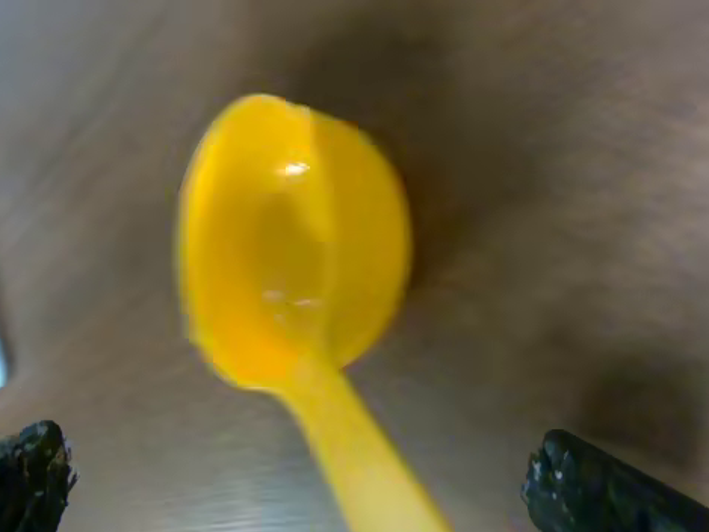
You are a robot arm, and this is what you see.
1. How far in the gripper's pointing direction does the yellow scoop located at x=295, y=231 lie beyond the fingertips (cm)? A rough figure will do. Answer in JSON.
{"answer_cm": 5}
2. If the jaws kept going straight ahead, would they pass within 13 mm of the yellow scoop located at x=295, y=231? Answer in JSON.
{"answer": false}
